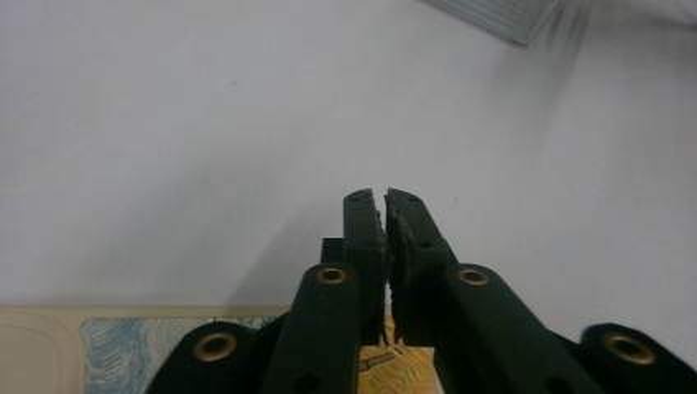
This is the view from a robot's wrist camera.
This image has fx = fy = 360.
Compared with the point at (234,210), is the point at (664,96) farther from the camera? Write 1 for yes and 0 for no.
1
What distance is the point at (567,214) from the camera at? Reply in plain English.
It's about 18.5 centimeters away.
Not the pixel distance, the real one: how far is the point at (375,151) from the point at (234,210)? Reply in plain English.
Roughly 7.6 centimeters.
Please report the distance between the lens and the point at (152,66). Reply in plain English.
Depth: 18.7 centimeters.
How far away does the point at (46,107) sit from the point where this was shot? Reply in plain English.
I'd estimate 16.4 centimeters.
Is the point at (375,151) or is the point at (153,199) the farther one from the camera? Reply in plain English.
The point at (375,151), it's more distant.
